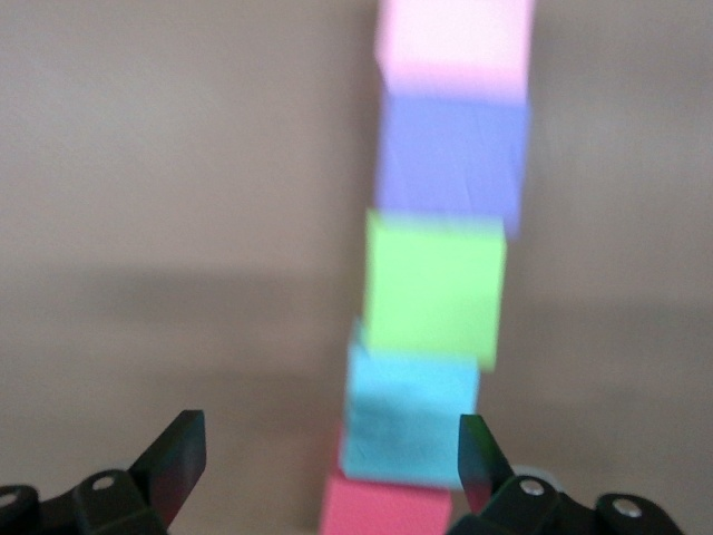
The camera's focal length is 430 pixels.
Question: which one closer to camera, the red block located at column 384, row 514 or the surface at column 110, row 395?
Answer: the red block located at column 384, row 514

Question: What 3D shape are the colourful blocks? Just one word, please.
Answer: Cube

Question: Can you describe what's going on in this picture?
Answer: A column of colourful blocks, running from pink through blue-purple, green and light blue to a pinkish red, stretches down the picture against a blurry brownish-grey surface. Two black gripper fingers reach in from the bottom corners, with the lower part of the column between them.

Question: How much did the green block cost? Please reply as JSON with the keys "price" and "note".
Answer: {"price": null, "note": "The photo doesn't show what the block cost, so I can't tell."}

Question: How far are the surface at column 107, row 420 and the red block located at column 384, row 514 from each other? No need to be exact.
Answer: 7 inches

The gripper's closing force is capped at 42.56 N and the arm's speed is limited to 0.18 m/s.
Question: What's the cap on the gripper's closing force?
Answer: 42.56 N

